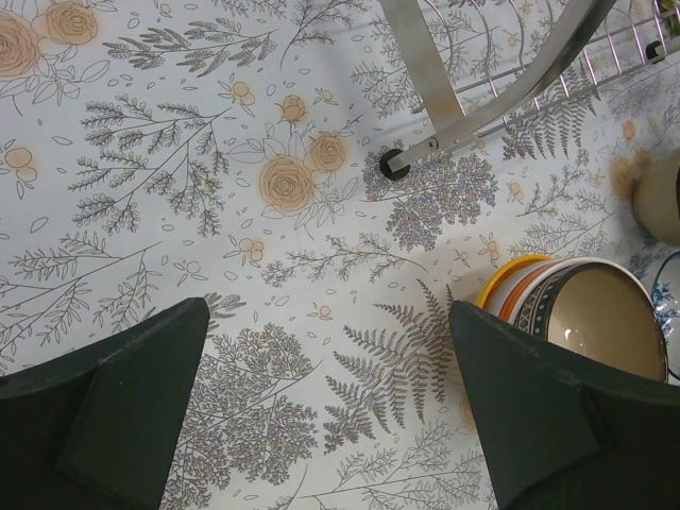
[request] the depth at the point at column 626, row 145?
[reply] Roughly 17.2 in.
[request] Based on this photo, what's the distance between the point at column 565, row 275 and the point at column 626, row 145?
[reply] roughly 11.4 in
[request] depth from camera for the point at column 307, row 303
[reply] I'd say 11.5 in.
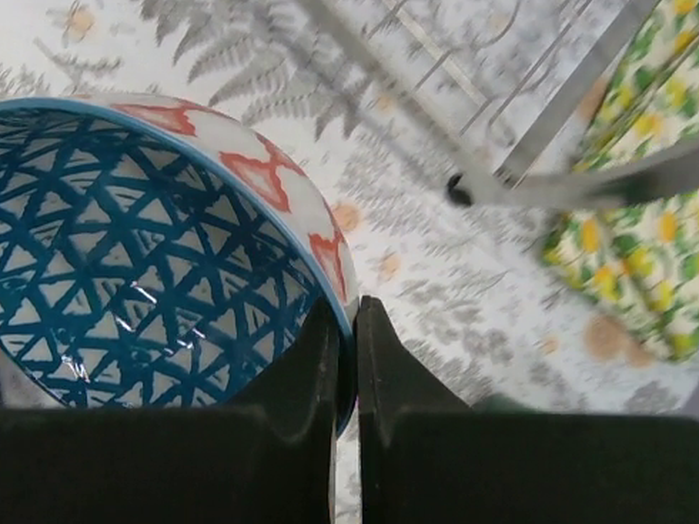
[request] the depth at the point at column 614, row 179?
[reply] Roughly 9.5 in.
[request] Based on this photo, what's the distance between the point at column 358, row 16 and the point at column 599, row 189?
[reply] roughly 7.2 in
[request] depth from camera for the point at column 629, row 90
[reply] I'd say 15.9 in.
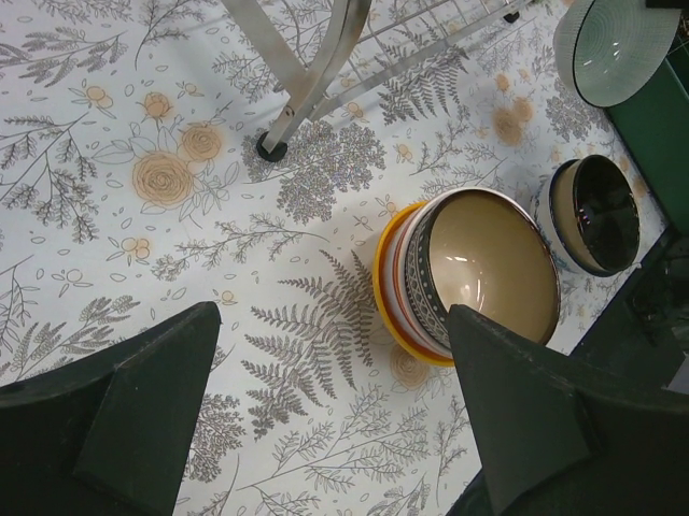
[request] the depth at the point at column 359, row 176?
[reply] Roughly 14.3 in.
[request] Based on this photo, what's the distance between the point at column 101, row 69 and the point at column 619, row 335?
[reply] roughly 22.3 in
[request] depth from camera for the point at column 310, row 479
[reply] I'd say 11.6 in.
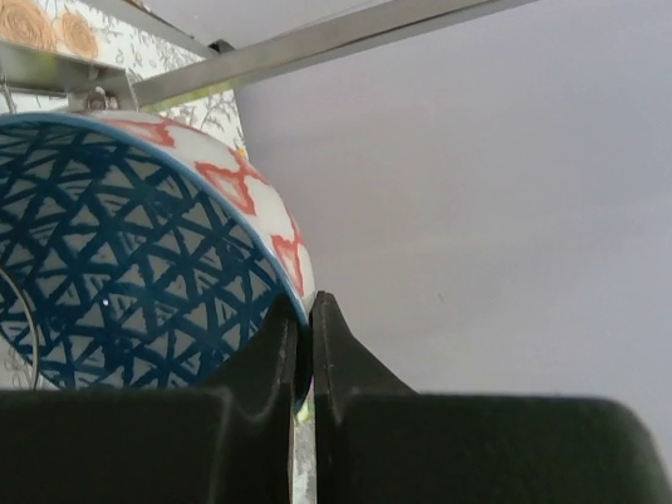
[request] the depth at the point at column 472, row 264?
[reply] Roughly 19.6 in.
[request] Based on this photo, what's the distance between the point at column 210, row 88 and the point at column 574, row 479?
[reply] roughly 7.2 in
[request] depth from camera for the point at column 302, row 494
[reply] I'd say 3.4 in.
